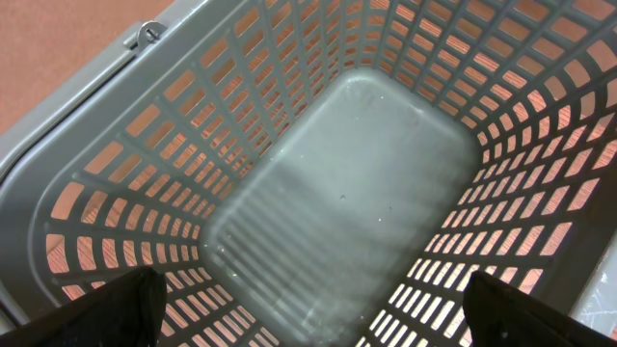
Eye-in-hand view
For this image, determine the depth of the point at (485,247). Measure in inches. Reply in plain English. The distance from the camera to the point at (485,247) is 9.5 in.
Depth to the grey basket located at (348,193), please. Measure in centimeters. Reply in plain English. From the lens, the grey basket located at (348,193) is about 36.2 cm away.
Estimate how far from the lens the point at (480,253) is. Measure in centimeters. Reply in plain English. The distance from the camera to the point at (480,253) is 24.1 cm.
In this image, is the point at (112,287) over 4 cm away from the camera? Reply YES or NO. YES
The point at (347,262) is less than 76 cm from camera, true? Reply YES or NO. YES
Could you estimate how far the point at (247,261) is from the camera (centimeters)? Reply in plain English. The point at (247,261) is at a depth of 34.4 cm.
